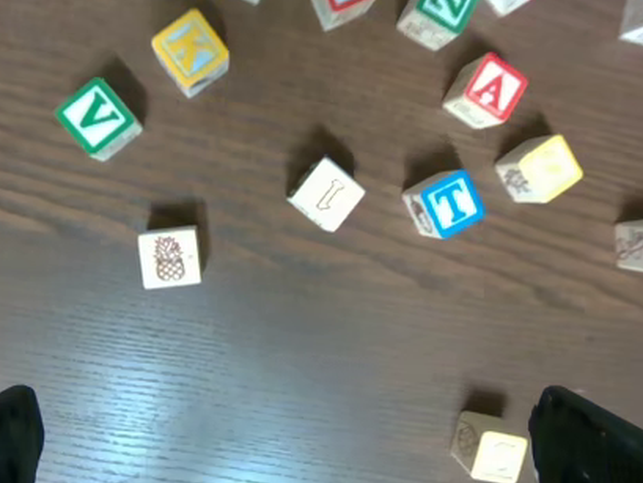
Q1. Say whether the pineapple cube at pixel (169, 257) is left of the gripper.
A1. yes

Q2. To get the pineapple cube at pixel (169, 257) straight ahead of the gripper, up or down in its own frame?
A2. down

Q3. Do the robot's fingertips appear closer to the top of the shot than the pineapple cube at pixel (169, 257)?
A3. no

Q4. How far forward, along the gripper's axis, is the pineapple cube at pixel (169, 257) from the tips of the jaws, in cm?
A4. 16.9 cm

